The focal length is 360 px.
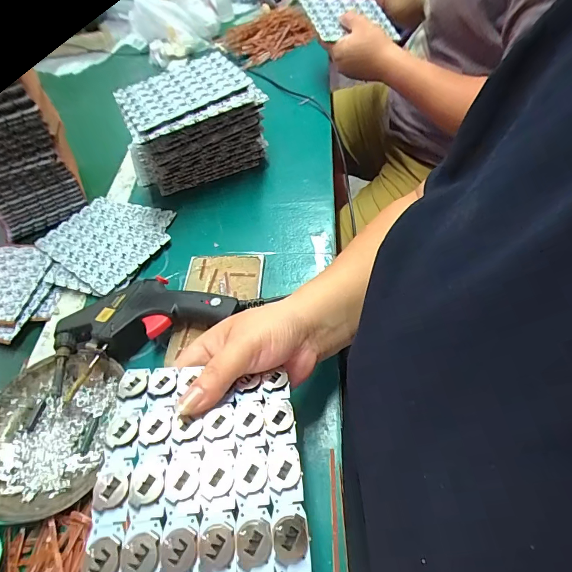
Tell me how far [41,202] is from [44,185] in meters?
0.027

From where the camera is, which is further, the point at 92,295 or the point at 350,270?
the point at 92,295

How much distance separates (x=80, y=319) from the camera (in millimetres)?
371

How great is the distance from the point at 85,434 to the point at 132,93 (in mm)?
404

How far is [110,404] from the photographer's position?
35.3 centimetres

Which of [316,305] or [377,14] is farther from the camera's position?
[377,14]

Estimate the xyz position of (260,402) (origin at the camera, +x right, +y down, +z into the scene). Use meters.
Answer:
(-0.016, 0.074, 0.231)

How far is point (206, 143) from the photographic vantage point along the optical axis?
1.570ft

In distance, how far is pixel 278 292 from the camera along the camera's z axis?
410 mm

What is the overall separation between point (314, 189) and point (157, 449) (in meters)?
0.388

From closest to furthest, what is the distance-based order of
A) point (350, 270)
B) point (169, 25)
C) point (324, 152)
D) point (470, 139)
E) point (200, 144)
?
point (470, 139) < point (350, 270) < point (200, 144) < point (324, 152) < point (169, 25)

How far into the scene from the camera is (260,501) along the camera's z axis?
0.623ft

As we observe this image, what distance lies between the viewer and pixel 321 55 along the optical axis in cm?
75.6

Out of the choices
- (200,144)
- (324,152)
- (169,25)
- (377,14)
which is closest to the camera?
(200,144)

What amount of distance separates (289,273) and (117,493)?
0.924ft

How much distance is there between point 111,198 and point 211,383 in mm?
434

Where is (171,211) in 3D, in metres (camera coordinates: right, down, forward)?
(-0.157, -0.102, 0.498)

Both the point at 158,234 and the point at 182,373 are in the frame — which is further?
the point at 158,234

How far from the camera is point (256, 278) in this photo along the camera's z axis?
1.358ft

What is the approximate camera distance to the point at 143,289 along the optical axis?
394 millimetres

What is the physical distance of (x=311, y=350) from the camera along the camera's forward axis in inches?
10.81

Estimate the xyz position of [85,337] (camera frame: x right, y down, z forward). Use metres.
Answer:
(-0.208, 0.053, 0.376)

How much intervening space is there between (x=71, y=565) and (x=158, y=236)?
335 mm
